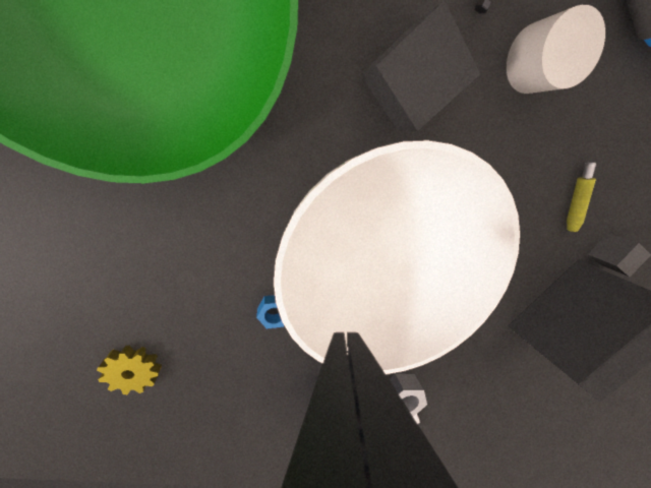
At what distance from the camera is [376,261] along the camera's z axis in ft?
0.628

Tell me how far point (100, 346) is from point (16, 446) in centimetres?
10.7

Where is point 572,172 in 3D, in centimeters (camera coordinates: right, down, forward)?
(17.3, -5.0, 19.8)

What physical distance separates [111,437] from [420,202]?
0.279 m

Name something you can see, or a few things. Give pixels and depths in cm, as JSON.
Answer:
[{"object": "gear", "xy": [123, 373], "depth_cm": 18.6}, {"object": "nut", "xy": [268, 317], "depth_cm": 19.1}, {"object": "cube", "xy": [619, 254], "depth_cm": 21.3}, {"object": "bowl", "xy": [398, 253], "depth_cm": 19.2}, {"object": "plug", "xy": [581, 197], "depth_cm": 19.8}, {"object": "cylinder", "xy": [556, 51], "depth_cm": 14.2}]

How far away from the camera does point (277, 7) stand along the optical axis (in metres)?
0.116

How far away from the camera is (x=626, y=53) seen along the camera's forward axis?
173mm

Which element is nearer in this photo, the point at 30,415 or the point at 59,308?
the point at 59,308

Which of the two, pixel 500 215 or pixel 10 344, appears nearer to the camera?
pixel 500 215

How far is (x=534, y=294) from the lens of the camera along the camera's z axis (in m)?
0.237

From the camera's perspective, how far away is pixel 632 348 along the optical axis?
0.183 metres

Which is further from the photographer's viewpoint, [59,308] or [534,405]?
[534,405]

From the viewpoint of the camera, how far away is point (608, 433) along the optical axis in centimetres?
35.3

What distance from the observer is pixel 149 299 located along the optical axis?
0.176 metres

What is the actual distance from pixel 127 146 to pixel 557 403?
1.447 feet

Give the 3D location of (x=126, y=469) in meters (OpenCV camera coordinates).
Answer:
(-0.159, 0.180, 0.225)

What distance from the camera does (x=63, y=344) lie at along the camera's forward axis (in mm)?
176

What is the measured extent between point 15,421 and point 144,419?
0.078m
